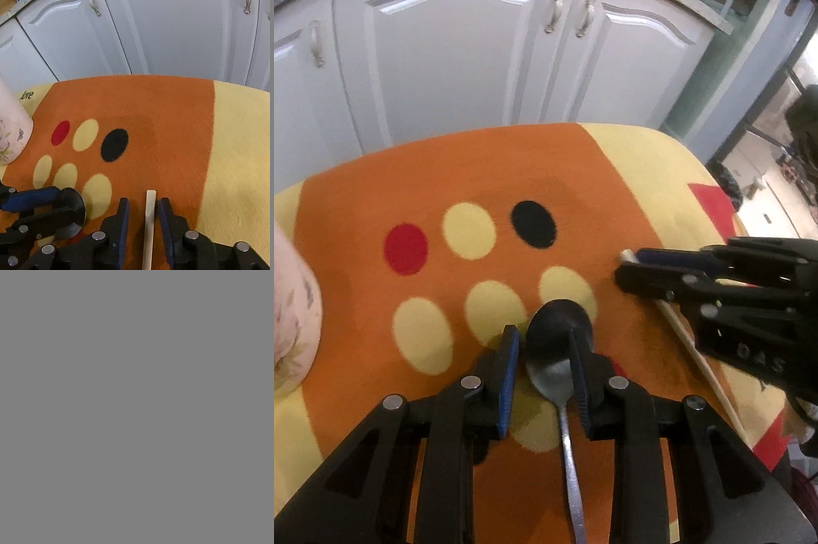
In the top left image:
What's the camera's distance to point 142,47 (inches)? No need to be exact. Format: JSON -> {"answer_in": 21}
The wooden chopstick at 148,237 to point 267,211, how far (inches)? No need to be exact. Format: JSON -> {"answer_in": 4}
From where this photo was taken, how far away is the wooden chopstick at 148,237 (inches)? No need to be exact. Format: JSON -> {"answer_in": 4}
What's the camera depth reading for point 267,211 (inches)? No need to be exact. Format: JSON -> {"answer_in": 4}
How far away does point 67,127 sit from the point where this was shot (inches)? No need to be exact. Format: JSON -> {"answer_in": 8}
